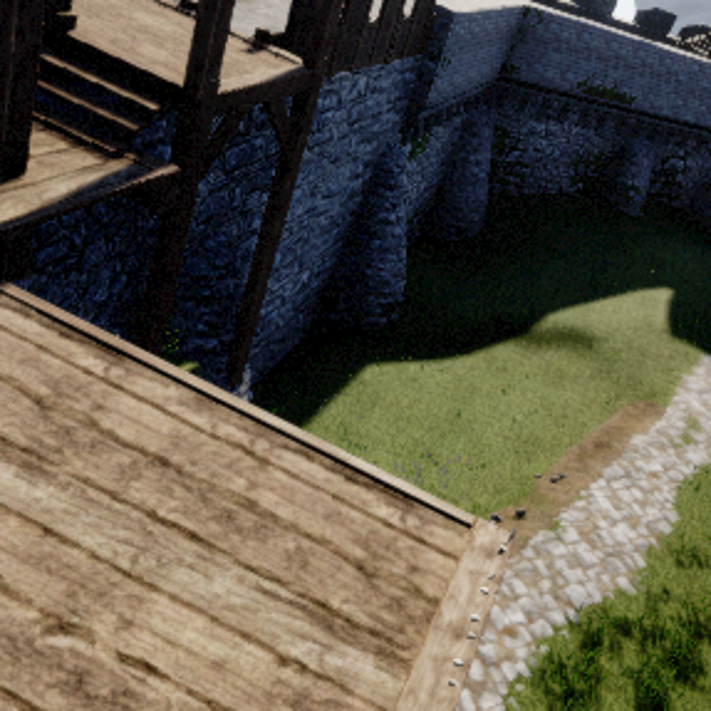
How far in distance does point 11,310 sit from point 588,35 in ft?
85.9

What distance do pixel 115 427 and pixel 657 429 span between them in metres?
15.7

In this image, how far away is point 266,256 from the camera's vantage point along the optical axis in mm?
13573

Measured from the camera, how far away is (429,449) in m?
17.2

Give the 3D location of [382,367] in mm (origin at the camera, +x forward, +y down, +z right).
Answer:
(21228, 269, 828)

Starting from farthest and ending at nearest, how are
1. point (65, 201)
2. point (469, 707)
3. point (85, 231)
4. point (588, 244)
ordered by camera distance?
point (588, 244) > point (469, 707) > point (85, 231) > point (65, 201)

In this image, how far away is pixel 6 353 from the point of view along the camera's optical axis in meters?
5.91

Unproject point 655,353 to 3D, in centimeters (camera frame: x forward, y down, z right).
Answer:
(2243, -9, 889)

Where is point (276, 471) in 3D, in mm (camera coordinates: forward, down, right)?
(5609, 768, -497)

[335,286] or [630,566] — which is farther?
[335,286]

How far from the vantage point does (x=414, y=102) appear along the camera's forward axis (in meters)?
20.6

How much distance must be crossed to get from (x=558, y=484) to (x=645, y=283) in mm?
13127

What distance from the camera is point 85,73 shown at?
965cm

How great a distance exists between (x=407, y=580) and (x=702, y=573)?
1150cm

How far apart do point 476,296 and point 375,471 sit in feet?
66.5

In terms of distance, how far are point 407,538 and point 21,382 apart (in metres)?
2.77

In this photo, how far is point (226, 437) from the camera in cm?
578

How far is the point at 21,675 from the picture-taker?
13.5 ft

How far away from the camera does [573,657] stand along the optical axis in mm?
12158

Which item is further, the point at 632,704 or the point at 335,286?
the point at 335,286

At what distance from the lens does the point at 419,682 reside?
14.8 feet

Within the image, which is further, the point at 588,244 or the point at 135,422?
the point at 588,244

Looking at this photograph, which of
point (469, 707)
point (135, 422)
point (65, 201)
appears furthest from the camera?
point (469, 707)
